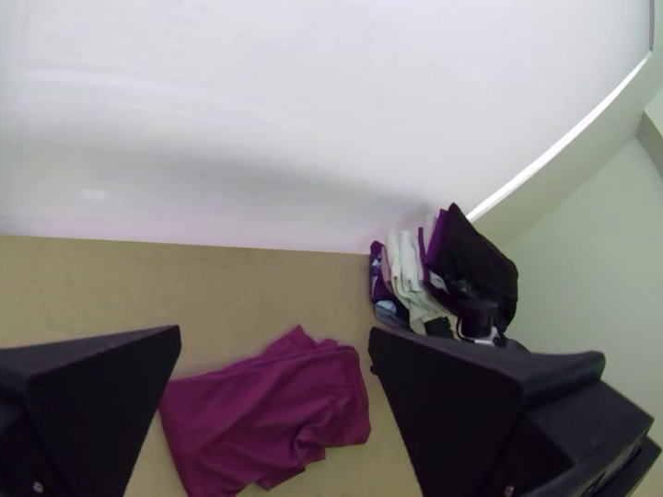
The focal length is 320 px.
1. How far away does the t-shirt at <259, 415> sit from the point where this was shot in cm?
37.4 cm
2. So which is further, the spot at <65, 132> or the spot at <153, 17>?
The spot at <65, 132>
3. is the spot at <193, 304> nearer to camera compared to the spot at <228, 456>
No
